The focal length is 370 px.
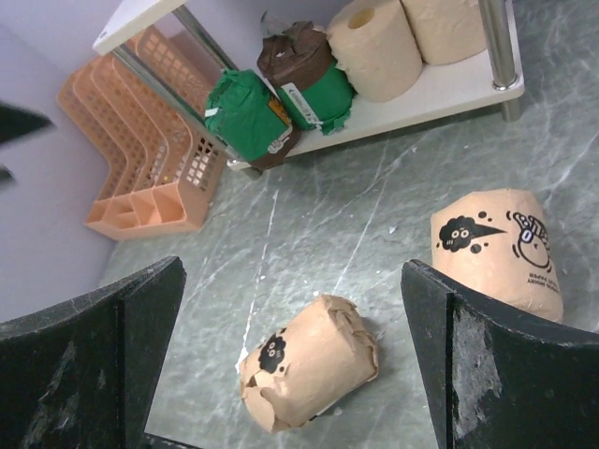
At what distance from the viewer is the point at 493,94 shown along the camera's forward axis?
46.5 centimetres

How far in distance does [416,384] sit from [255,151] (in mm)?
408

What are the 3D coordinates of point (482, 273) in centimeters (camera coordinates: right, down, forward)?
(15.9, 4.7, 33.1)

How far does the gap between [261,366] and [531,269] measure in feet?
0.931

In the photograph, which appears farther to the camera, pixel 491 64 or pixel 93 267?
pixel 93 267

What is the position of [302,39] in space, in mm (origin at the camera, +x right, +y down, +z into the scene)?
(-5, -263, 528)

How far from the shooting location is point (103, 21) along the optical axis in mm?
777

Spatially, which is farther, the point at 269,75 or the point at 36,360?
the point at 269,75

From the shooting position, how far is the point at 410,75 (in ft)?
1.757

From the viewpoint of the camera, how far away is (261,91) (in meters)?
0.552

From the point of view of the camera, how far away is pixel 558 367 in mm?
61

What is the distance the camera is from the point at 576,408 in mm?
61

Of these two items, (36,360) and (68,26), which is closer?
(36,360)

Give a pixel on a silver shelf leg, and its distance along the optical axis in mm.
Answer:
[496,42], 409 mm

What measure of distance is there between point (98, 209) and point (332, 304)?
730mm

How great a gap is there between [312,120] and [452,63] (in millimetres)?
221

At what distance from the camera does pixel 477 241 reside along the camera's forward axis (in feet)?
1.139

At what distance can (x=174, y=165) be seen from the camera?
817 millimetres
